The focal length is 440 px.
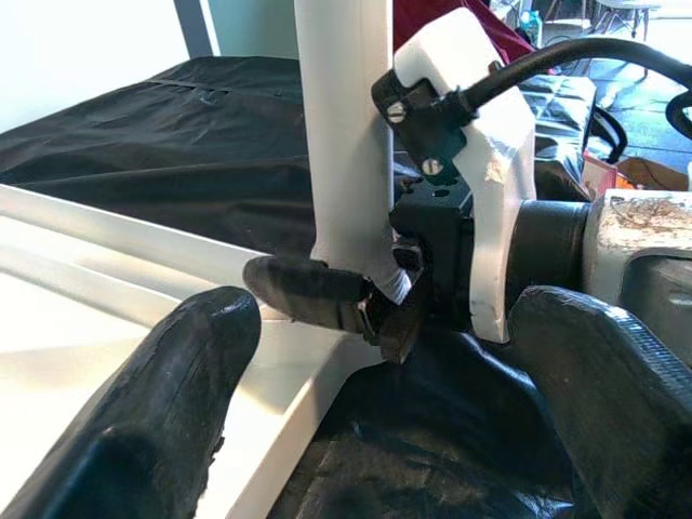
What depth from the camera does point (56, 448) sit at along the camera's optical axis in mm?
56

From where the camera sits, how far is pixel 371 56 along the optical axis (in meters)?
0.136

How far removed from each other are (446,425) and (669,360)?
0.450 ft

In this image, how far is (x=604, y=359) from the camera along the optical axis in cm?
7.1

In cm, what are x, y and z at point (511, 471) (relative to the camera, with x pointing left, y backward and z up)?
(-6.3, -17.0, -8.4)

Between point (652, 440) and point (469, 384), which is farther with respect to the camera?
point (469, 384)

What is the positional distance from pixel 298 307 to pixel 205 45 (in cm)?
92.1

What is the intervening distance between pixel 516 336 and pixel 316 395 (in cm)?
9.0

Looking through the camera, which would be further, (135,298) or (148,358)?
(135,298)

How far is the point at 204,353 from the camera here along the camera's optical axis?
74 mm

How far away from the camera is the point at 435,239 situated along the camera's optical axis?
155mm

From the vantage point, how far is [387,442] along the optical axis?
184 millimetres

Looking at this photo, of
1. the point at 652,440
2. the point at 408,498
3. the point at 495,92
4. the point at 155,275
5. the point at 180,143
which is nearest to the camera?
the point at 652,440

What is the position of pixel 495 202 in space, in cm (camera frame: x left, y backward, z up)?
(-4.4, -13.2, 1.7)

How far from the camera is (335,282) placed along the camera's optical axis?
161 millimetres

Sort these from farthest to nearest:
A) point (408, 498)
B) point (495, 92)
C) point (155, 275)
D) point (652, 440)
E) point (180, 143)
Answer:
1. point (180, 143)
2. point (155, 275)
3. point (408, 498)
4. point (495, 92)
5. point (652, 440)

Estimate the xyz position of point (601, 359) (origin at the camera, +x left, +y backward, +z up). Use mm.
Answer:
(-41, -71, -17)

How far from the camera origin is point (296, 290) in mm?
168

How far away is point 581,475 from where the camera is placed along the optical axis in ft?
0.244

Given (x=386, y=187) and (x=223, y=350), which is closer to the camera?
(x=223, y=350)

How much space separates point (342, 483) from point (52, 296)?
198 mm

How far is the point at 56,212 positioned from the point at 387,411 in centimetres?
26.2

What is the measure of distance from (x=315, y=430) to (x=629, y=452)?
13.5cm
